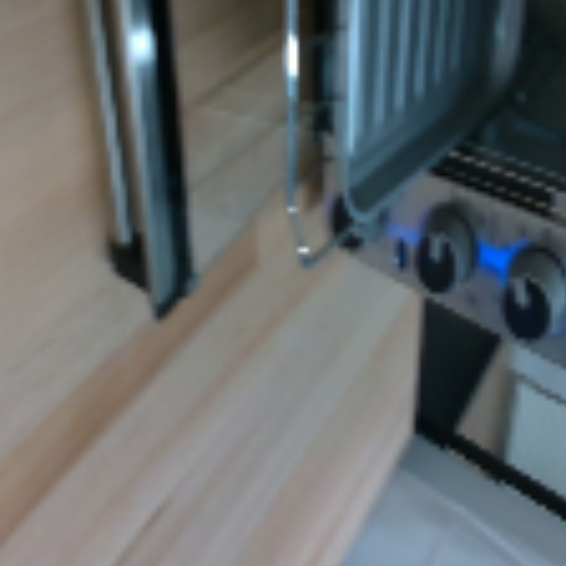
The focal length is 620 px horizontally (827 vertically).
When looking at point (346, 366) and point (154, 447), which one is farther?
point (346, 366)

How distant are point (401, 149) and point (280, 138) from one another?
91mm

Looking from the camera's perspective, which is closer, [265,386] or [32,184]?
[32,184]

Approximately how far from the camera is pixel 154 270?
32.9 cm

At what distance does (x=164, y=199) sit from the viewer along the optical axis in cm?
33.1

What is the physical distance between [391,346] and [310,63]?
35.9 centimetres

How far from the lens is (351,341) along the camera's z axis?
2.058 feet

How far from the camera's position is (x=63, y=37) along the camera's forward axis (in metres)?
0.299

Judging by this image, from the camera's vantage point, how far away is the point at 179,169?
0.337 meters

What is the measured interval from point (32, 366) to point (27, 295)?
29 millimetres

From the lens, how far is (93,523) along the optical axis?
0.381 meters

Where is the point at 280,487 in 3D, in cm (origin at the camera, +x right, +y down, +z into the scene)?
(-0.2, 14.1, 57.5)

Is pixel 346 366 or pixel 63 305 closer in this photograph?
pixel 63 305

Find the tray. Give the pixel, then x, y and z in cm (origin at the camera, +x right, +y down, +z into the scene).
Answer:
(411,68), at (7.3, -9.1, 35.4)

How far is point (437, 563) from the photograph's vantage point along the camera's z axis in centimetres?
79.1

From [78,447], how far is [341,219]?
0.210 metres

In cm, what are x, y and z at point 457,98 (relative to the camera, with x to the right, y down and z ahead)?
(11.4, -9.0, 40.9)

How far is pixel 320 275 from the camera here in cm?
54.7
